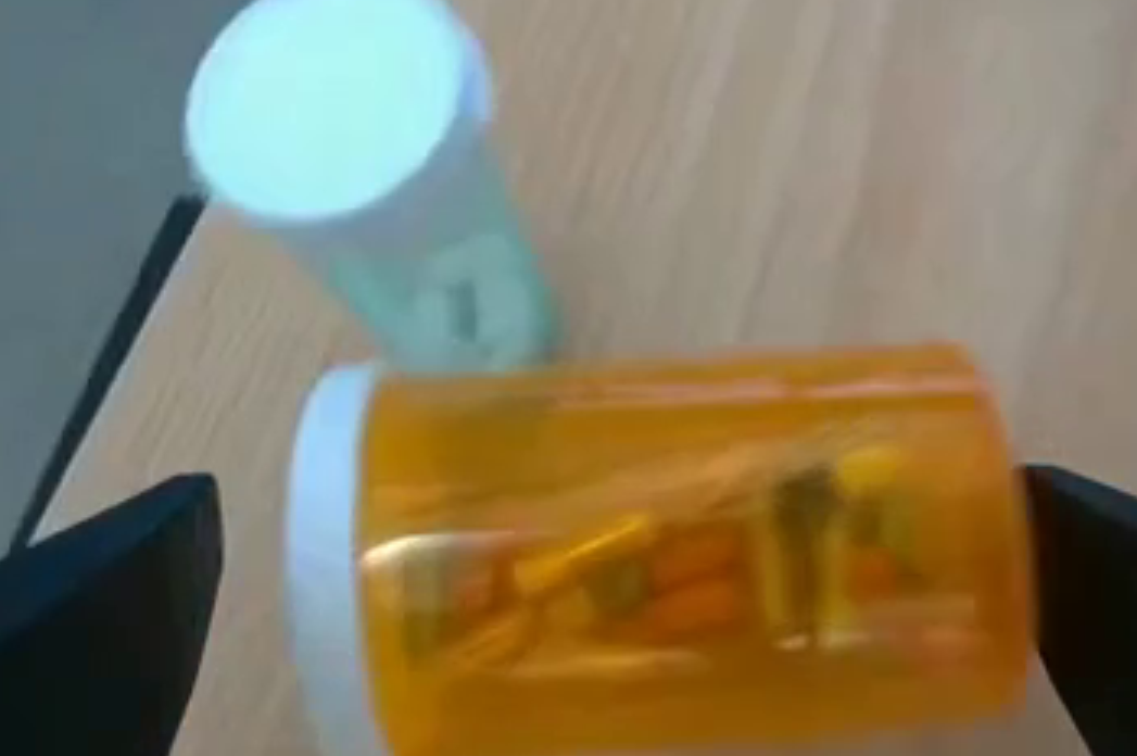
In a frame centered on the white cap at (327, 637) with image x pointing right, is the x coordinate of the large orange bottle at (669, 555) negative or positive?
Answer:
positive
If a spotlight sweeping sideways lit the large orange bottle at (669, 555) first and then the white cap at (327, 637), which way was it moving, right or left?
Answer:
left
